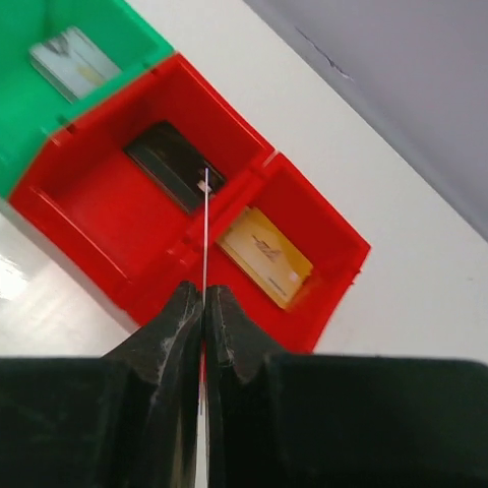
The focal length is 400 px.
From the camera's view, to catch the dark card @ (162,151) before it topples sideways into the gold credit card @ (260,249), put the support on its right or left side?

right

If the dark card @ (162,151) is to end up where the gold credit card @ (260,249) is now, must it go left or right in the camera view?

right

